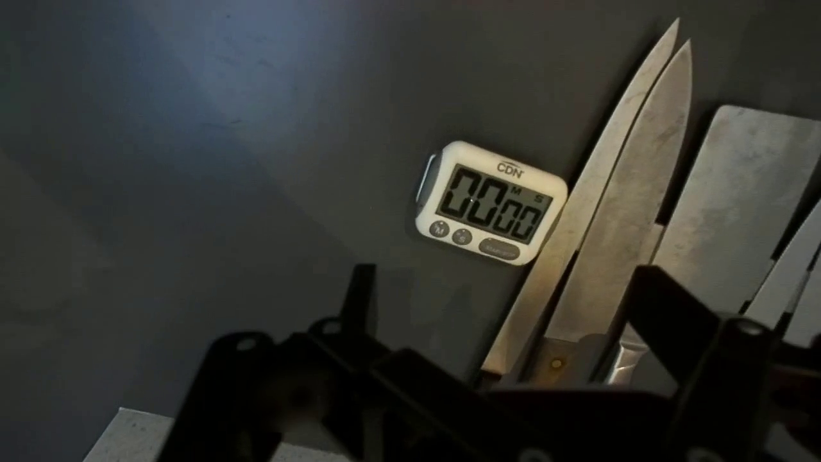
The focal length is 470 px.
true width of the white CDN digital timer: 3.3 inches.
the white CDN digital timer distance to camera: 11.0 inches.
